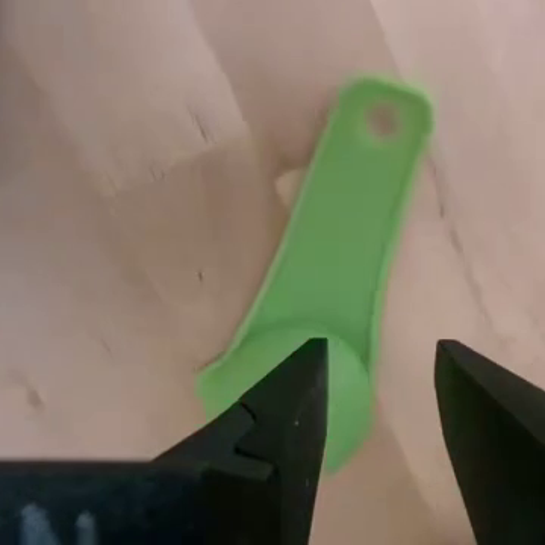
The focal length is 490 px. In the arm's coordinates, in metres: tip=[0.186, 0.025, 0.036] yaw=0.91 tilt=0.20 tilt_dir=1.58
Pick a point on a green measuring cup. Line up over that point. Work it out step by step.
Green measuring cup: at (339, 227)
Going straight down, the gripper lands at: (346, 290)
Offset right in the picture ≈ -0.002 m
Offset up in the picture ≈ 0.020 m
Picture right, in the arm's axes = (cos(yaw), sin(yaw)) = (cos(0.91), sin(0.91)) = (0.614, 0.790)
Picture up, in the arm's axes = (-sin(yaw), cos(yaw)) = (-0.790, 0.614)
Move = offset right × picture right + offset up × picture up = -0.002 × (0.614, 0.790) + 0.020 × (-0.790, 0.614) = (-0.017, 0.011) m
New position = tip + move = (0.186, 0.025) + (-0.017, 0.011) = (0.169, 0.036) m
Length of the move = √((-0.017)² + 0.011²) = 0.02025 m
Lined up before the move (within 0.02 m)? 0.02025 ≥ 0.02, so no
